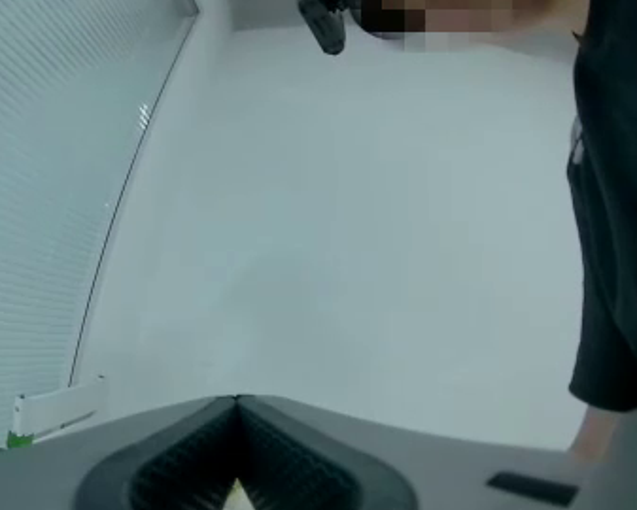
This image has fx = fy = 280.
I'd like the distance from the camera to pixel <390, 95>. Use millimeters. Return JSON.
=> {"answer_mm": 1170}
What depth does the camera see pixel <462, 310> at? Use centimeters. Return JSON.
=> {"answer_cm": 96.3}
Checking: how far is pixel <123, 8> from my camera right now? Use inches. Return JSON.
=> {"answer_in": 22.4}
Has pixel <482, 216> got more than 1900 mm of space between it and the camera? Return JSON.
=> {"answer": false}
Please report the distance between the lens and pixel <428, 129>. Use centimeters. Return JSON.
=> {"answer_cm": 112.9}
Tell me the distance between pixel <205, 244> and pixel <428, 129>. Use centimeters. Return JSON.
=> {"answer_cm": 99.5}
